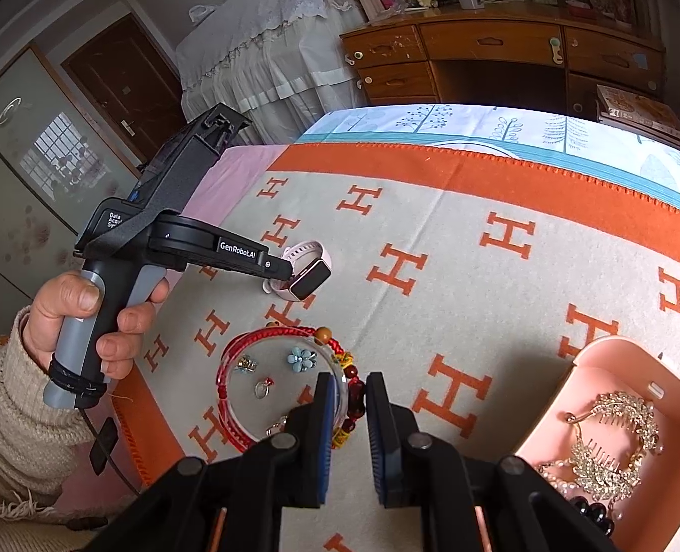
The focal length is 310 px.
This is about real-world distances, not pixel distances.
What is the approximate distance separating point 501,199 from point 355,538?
31.6 centimetres

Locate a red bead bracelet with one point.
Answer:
(248,391)

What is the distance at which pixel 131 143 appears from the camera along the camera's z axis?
2.390 m

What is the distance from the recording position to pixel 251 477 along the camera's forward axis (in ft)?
0.194

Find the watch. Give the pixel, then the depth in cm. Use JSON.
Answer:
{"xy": [305, 268], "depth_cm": 28.3}

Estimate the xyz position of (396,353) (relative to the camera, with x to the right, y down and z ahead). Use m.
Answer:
(0.042, 0.058, 0.224)

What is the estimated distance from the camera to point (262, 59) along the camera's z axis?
3.928ft

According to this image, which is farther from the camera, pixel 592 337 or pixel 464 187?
pixel 464 187

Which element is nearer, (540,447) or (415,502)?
(415,502)

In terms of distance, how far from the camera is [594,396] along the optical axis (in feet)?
0.445

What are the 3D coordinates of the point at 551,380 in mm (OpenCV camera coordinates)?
(142, 67, 161)

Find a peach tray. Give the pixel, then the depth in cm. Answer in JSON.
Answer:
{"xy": [593, 361], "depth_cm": 13.3}

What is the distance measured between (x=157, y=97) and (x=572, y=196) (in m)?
3.570

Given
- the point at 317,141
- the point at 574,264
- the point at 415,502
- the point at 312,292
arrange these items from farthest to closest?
the point at 317,141, the point at 312,292, the point at 574,264, the point at 415,502

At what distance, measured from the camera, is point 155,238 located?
147mm

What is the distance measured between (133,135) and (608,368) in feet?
11.649

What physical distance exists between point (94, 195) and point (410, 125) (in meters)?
2.636

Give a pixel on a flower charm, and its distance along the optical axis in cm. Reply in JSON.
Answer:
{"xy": [300, 358], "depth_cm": 24.0}

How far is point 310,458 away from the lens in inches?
2.72

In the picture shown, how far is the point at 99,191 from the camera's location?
6.241 ft

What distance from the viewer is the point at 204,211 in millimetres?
835
